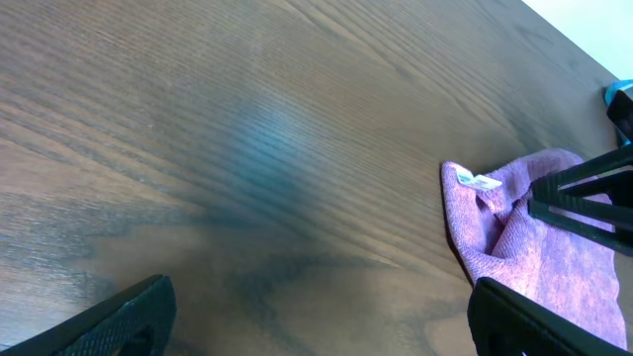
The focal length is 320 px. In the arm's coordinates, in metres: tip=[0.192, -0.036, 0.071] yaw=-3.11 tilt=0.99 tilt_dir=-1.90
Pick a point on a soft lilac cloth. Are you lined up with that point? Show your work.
Soft lilac cloth: at (555, 266)
Going straight down, the gripper lands at: (236, 307)
Error right in the image ≈ 0.294 m
Error up in the image ≈ 0.045 m
Image right, in the arm's axes = (cos(yaw), sin(yaw)) = (cos(-3.11), sin(-3.11)) = (-1.000, -0.032)
Image up, in the arm's axes = (-sin(yaw), cos(yaw)) = (0.032, -1.000)
Move = error right × image right + error up × image up = 0.294 × (-1.000, -0.032) + 0.045 × (0.032, -1.000) = (-0.293, -0.054) m
New position = tip + move = (0.192, -0.036) + (-0.293, -0.054) = (-0.101, -0.090) m
Distance to move = √((-0.293)² + (-0.054)²) = 0.298 m
Lined up (within 0.02 m)? 0.298 ≥ 0.02, so no
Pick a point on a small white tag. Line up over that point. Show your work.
Small white tag: at (482, 183)
Going straight down, the gripper lands at: (236, 307)
Error right in the image ≈ 0.191 m
Error up in the image ≈ 0.103 m
Image right, in the arm's axes = (cos(yaw), sin(yaw)) = (cos(-3.11), sin(-3.11)) = (-1.000, -0.032)
Image up, in the arm's axes = (-sin(yaw), cos(yaw)) = (0.032, -1.000)
Move = error right × image right + error up × image up = 0.191 × (-1.000, -0.032) + 0.103 × (0.032, -1.000) = (-0.188, -0.109) m
New position = tip + move = (0.192, -0.036) + (-0.188, -0.109) = (0.004, -0.145) m
Distance to move = √((-0.188)² + (-0.109)²) = 0.217 m
Lined up already (within 0.02 m)? 0.217 ≥ 0.02, so no
